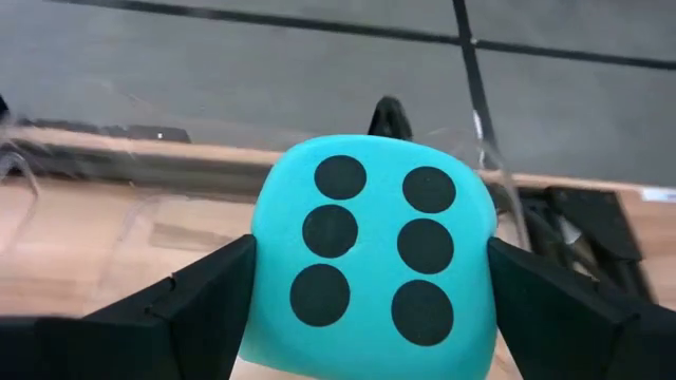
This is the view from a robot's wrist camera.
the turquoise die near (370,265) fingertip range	1.2 cm.
